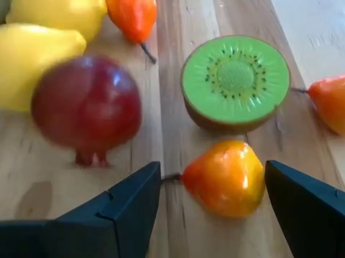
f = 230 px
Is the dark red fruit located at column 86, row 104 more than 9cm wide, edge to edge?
no
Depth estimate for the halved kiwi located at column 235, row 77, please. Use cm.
10.5
